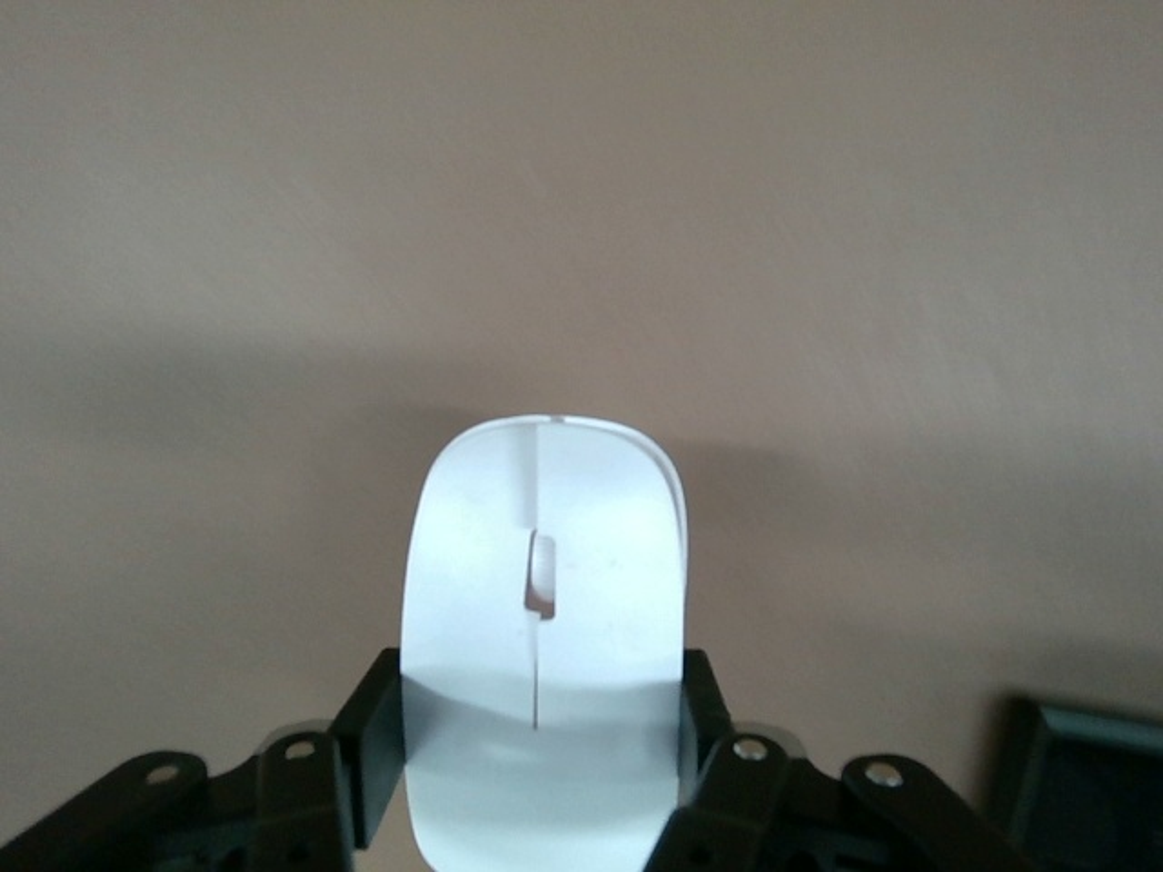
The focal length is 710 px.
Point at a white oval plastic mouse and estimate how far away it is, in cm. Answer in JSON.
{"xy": [547, 554], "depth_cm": 13.2}
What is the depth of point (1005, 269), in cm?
19.5
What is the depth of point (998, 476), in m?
0.201
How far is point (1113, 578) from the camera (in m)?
0.202
